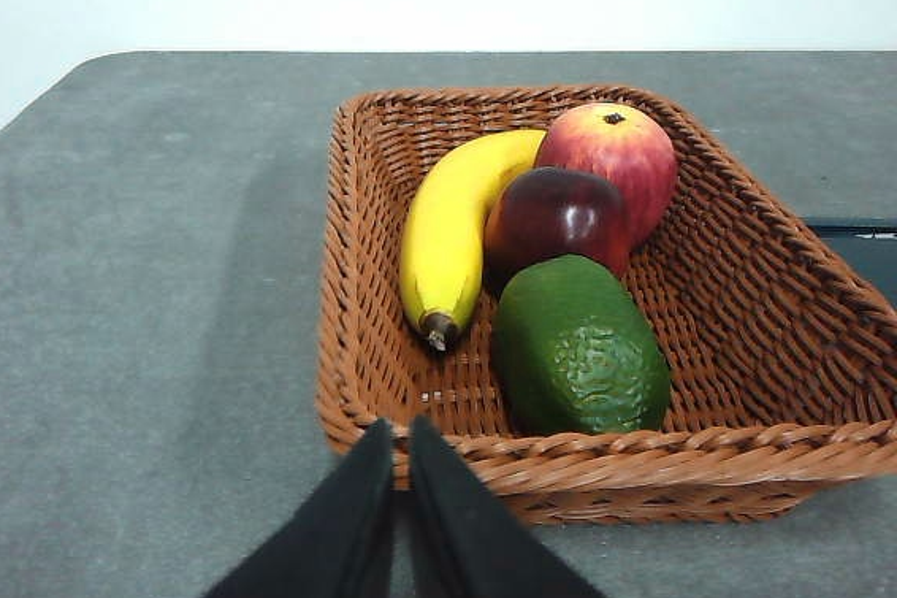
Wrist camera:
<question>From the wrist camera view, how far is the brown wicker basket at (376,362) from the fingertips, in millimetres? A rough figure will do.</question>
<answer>130</answer>
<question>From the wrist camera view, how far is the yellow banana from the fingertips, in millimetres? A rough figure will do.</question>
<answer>208</answer>
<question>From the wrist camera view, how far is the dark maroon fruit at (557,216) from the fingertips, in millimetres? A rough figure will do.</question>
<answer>196</answer>
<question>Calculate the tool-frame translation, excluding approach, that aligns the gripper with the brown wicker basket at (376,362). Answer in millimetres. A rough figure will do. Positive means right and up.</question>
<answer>-10, -49</answer>
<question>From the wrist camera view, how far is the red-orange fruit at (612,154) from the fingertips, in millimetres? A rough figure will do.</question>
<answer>248</answer>
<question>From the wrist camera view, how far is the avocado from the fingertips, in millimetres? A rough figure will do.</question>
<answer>127</answer>
